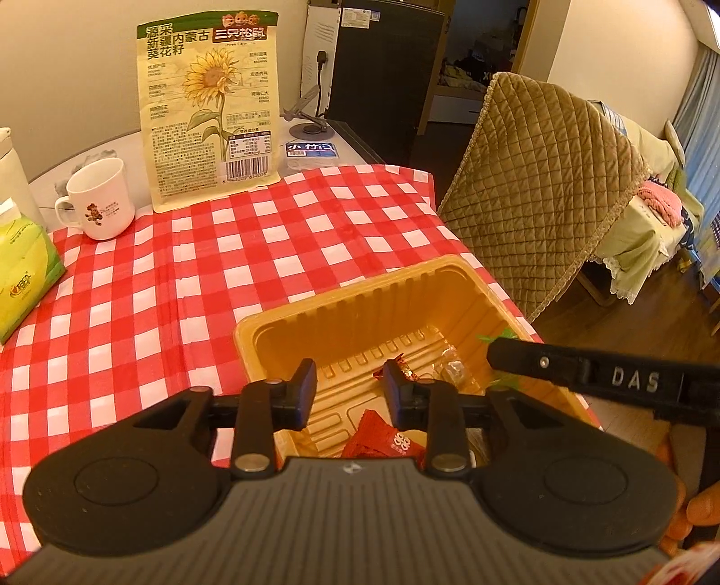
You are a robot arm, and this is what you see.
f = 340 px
Estimate depth: the tall sunflower-seed bag seen at (209, 103).
Answer:
36.5 centimetres
Find the real distance, not the image one, between the red snack packet seen at (383, 443) and the white mug seen at (101, 200).
Answer:
39.5 centimetres
Does the camera see the quilted chair seen at (540, 189) from a shorter distance than the red snack packet seen at (383, 443)? Answer yes or no.
Answer:
no
depth from camera for the red-checked tablecloth seen at (135, 315)
Answer:
29.0 centimetres
If I'm looking through this camera, how far away is the orange plastic tray seen at (351, 297)?
Answer:
26.1 centimetres
Is the white mug seen at (101, 200) set back farther from the camera than pixel (284, 398)? Answer yes or no.
Answer:
yes
